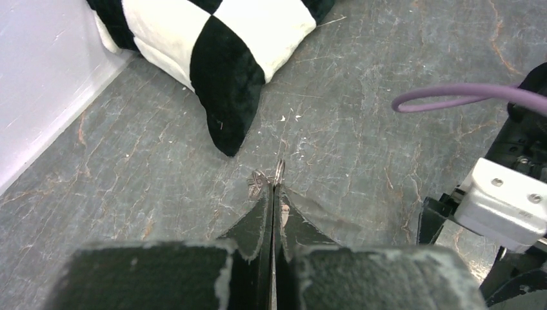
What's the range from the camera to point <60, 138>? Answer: roughly 514 mm
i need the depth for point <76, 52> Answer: roughly 509 mm
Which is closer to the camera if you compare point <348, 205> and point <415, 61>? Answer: point <348, 205>
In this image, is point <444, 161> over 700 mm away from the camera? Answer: no
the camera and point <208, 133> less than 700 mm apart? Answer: yes
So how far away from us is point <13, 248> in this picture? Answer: roughly 439 mm
